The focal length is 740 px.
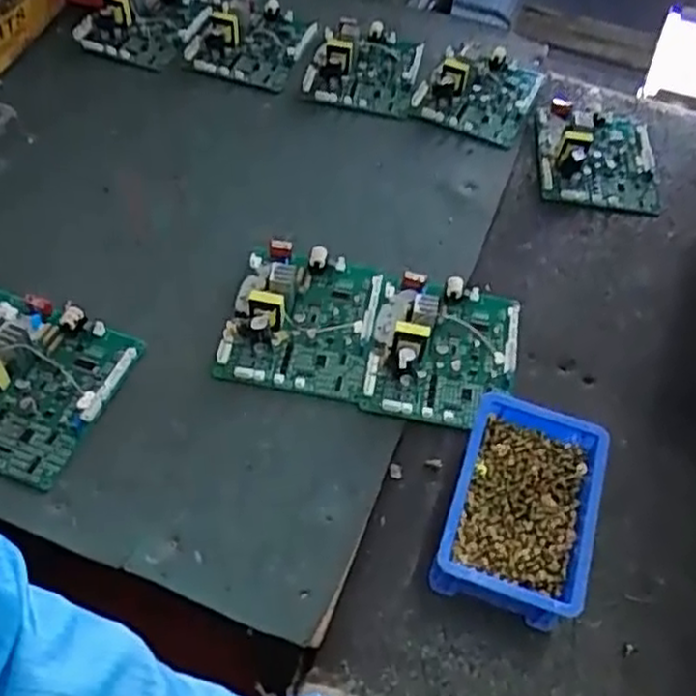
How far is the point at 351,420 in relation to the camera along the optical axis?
1.978 feet

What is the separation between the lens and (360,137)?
77.7cm

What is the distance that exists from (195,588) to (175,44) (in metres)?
0.61

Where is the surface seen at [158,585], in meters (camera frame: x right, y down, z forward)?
(-0.132, 0.165, 0.515)

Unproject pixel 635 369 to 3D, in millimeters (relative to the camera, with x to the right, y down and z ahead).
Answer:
(259, 20, 667)

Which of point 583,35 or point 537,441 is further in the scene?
point 583,35

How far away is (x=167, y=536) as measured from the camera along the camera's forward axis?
1.750 feet

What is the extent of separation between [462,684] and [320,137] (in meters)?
0.53

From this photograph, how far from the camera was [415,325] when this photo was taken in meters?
0.61

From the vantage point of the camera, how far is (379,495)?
0.57 meters

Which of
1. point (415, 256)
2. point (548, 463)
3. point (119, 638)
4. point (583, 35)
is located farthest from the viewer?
point (583, 35)

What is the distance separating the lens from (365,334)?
25.44 inches

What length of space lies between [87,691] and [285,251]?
17.04 inches

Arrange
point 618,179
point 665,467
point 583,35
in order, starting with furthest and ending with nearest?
point 583,35, point 618,179, point 665,467

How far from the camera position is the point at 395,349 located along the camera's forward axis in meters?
0.61

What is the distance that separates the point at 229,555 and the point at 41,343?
0.24 m

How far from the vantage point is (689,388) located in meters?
0.66

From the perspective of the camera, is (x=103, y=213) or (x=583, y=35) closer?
(x=103, y=213)

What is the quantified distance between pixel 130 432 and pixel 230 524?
0.370 feet

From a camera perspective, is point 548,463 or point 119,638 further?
point 548,463

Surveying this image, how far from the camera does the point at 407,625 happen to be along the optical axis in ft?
1.68

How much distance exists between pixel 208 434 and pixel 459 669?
25.5 cm

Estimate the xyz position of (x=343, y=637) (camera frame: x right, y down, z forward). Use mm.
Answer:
(-3, 198, 506)
